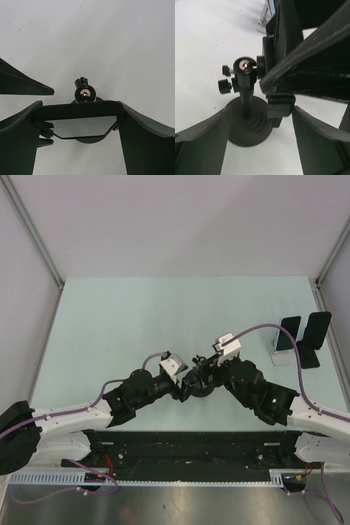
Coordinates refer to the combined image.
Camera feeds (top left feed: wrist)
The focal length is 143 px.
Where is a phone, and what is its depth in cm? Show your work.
Position in the image: (78, 109)
Endpoints: (38, 123), (122, 117)
Size in pixels = √((122 − 38)² + (123 − 117)²) = 84 px
Physical size ≈ 6.9 cm
Distance from the camera = focal length × physical size ÷ size in pixels = 143 × 6.9 ÷ 84 = 11.7 cm
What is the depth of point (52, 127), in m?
0.133
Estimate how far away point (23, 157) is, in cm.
9.6
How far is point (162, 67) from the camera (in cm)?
38.4
